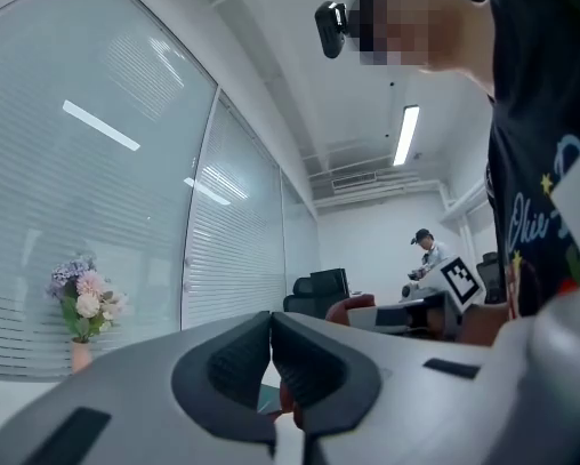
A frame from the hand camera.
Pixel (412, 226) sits 3.40 m from the camera.
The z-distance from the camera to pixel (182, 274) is 0.58 m.
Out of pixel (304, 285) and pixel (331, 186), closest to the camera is pixel (304, 285).
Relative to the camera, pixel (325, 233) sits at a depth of 4.00 m.
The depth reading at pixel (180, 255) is 0.59 m.
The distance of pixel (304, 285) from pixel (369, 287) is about 2.58 m.
